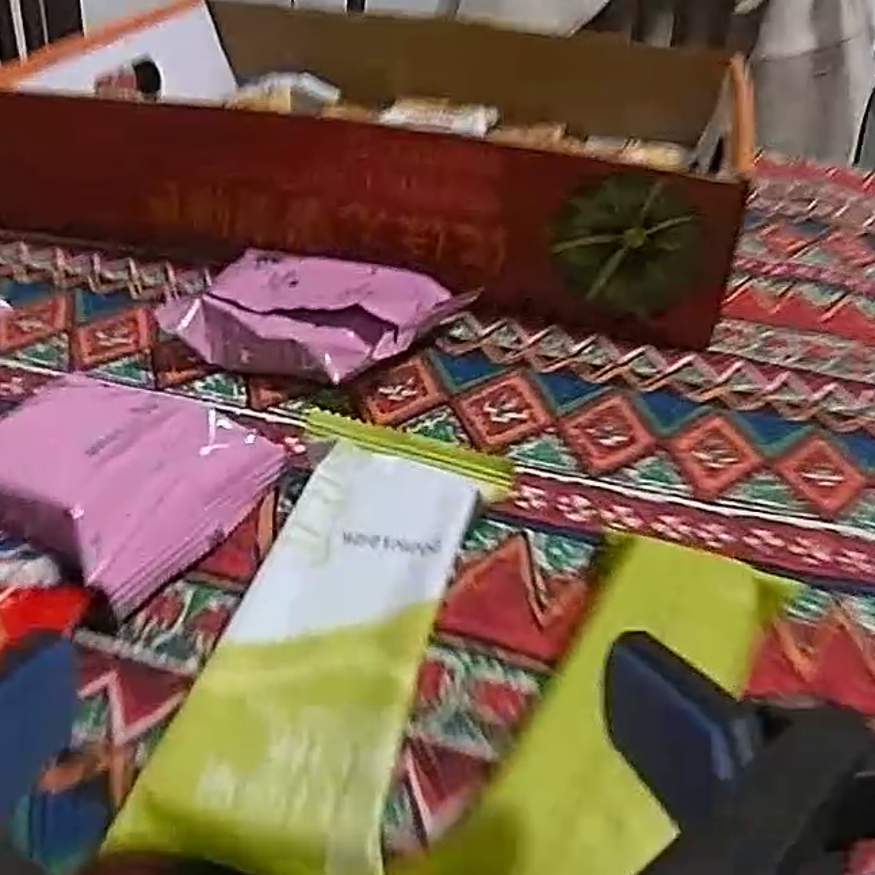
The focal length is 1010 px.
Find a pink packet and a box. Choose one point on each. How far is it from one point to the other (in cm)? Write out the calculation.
Pink packet: at (324, 318), depth ≈ 32.6 cm
Box: at (580, 240), depth ≈ 35.5 cm
Offset across the image ≈ 9.7 cm
Depth offset = 35.5 - 32.6 = 2.9 cm
Straight-line distance = √(offset across the image² + depth offset²) = √(9.7² + 2.9²) = 10.1 cm
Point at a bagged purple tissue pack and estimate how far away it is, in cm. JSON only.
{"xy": [113, 478], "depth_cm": 25.2}
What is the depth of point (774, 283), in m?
0.415
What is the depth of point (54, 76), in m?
0.456
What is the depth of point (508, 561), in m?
0.261
